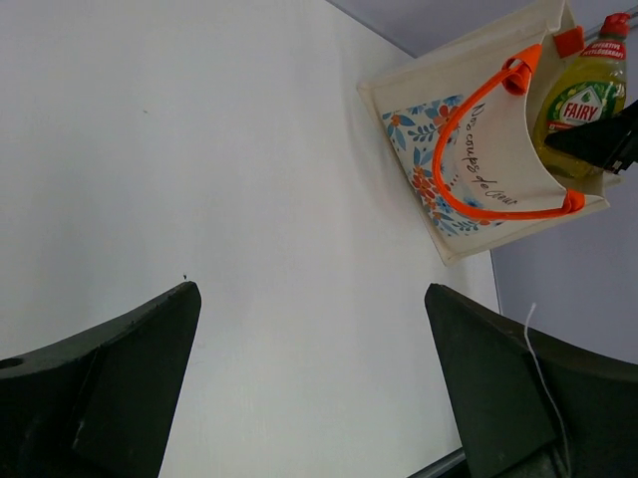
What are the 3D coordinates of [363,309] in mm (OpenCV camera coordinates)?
(57, 89, 519)

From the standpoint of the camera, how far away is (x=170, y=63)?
15.69 inches

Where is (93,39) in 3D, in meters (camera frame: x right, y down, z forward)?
(-0.208, -0.186, 0.351)

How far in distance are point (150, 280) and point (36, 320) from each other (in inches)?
3.42

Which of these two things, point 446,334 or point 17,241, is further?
point 17,241

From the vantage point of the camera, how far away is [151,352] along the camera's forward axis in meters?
0.105

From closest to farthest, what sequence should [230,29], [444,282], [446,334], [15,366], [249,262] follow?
1. [15,366]
2. [446,334]
3. [249,262]
4. [230,29]
5. [444,282]

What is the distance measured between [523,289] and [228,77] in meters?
0.734

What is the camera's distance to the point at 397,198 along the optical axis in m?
0.621

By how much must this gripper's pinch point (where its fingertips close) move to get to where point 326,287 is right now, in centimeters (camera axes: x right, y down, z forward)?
(0.9, 3.6, 33.3)

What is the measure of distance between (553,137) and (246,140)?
411mm

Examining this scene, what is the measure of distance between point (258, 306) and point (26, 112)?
10.35 inches

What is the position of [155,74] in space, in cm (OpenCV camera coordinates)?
(-16.5, -16.8, 38.4)

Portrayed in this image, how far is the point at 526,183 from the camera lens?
46.0cm

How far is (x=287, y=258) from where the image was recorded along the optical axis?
17.73 inches

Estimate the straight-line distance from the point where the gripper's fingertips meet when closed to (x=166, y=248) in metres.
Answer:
0.253

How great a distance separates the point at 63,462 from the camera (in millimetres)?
72

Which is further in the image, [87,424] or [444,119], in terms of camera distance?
[444,119]

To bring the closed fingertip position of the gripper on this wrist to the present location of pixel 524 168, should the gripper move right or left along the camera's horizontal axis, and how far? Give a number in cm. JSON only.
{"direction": "right", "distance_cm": 23.8}

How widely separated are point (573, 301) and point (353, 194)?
1.777ft

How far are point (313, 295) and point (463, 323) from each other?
0.356 meters

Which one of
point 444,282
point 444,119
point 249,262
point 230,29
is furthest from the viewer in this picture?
point 444,282

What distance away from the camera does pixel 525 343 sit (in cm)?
8.8

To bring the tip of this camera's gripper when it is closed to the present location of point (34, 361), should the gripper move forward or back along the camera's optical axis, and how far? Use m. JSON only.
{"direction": "back", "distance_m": 0.075}

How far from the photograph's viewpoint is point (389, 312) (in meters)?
0.553

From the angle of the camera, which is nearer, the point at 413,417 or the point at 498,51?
the point at 498,51

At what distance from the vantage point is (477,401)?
0.344ft
